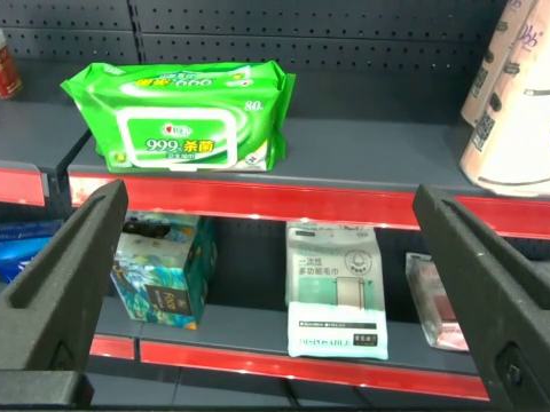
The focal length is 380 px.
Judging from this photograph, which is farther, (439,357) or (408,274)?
(408,274)

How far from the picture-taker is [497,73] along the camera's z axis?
45.0cm

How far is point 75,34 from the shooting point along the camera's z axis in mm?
579

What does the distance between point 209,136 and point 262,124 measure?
0.053 m

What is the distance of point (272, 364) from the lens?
2.156 ft

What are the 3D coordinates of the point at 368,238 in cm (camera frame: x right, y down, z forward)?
(17.9, 6.4, 75.1)

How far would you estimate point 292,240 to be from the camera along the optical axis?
0.735 meters

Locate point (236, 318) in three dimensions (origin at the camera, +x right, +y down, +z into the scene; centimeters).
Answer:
(-7.3, 21.1, 70.2)

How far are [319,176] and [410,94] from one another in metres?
0.254

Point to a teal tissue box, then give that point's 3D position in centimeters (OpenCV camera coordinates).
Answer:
[159,269], at (-17.3, 9.5, 55.4)

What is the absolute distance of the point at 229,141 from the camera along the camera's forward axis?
14.44 inches

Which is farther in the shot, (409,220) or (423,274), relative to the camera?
(423,274)

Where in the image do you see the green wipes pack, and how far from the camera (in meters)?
[179, 115], 0.343 meters

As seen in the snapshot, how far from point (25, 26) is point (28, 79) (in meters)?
0.098

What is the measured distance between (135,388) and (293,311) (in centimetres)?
54.9

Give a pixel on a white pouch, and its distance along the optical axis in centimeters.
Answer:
(338, 285), 68.7 centimeters

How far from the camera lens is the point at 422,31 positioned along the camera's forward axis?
570 millimetres

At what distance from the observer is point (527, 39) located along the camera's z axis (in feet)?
1.117

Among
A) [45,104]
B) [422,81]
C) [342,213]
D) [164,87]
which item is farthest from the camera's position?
[422,81]

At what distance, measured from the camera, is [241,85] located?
348mm
